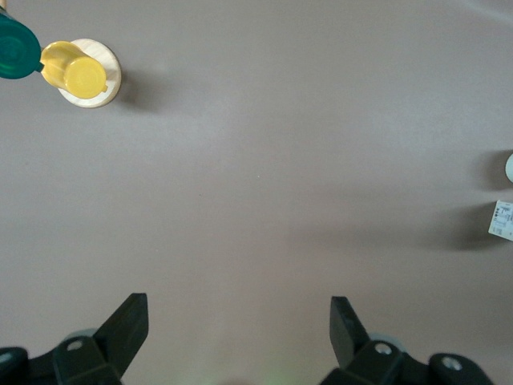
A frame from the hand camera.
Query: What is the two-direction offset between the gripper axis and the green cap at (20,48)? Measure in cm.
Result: 27.3 cm to the left and 21.9 cm up.
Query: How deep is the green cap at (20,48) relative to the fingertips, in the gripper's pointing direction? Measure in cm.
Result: 22.2 cm.
